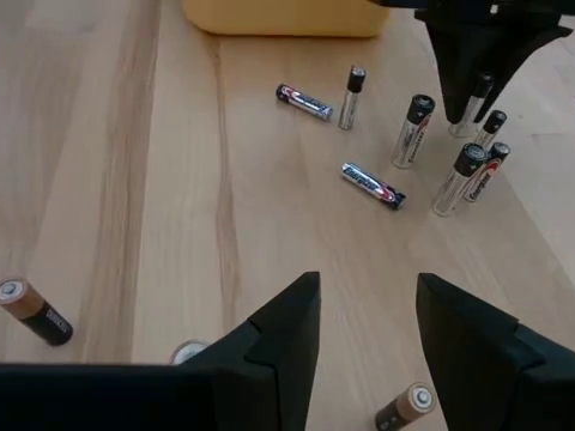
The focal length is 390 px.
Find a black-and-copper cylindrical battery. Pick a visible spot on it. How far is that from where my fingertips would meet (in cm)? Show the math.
Where the fingertips would meet: at (373, 283), depth ≈ 10.9 cm
Black-and-copper cylindrical battery: at (18, 298), depth ≈ 12.8 cm
Ahead = object depth - fingertip depth = 12.8 - 10.9 = 1.9 cm
Right of the fingertips ≈ -11.7 cm
Down from the fingertips ≈ 0.9 cm
Straight-line distance = √(ahead² + right² + down²) = √(1.9² + (-11.7)² + 0.9²) = 11.9 cm
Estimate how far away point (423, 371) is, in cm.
17.7
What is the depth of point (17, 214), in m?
0.192
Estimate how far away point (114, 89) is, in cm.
26.2
